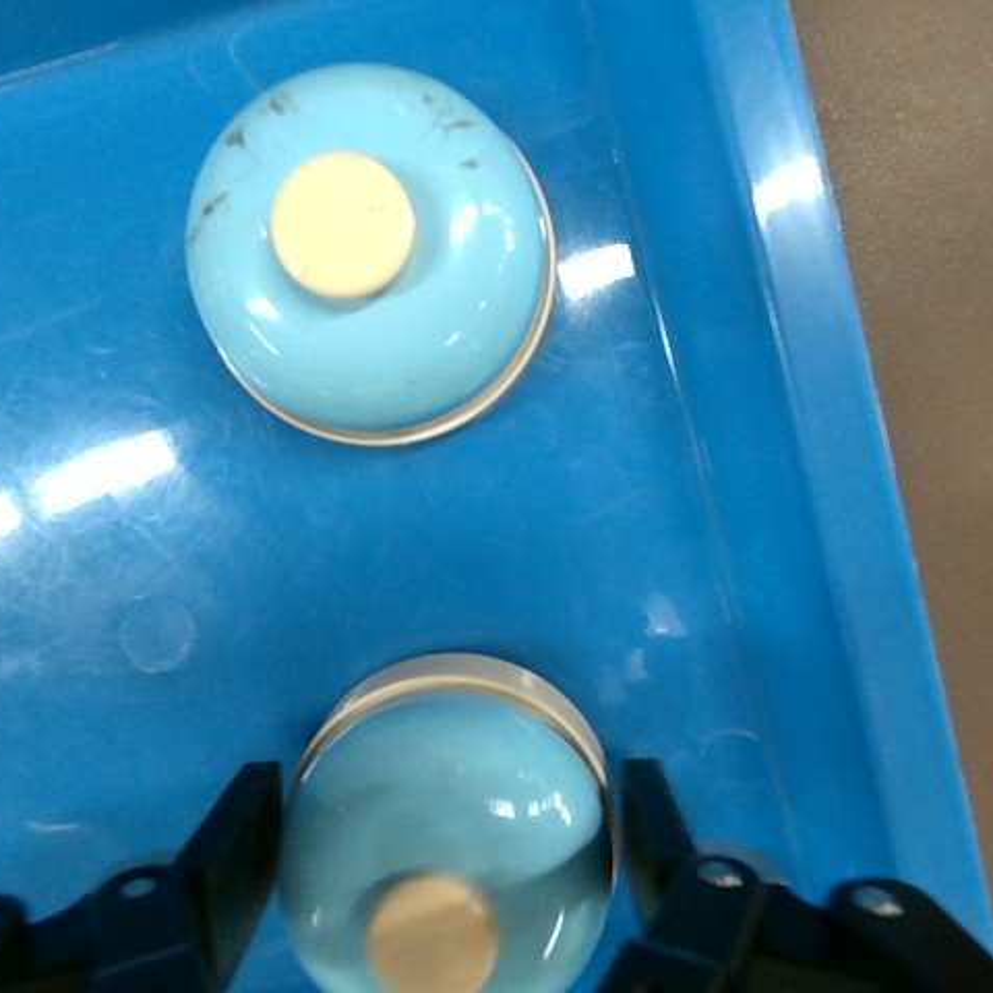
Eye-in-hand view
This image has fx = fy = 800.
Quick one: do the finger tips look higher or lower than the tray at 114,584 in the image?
In the image, the finger tips appear lower than the tray at 114,584.
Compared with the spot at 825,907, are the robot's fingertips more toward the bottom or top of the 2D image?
The robot's fingertips are closer to the top edge than the spot at 825,907.
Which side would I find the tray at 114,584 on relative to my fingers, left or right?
The answer is left.
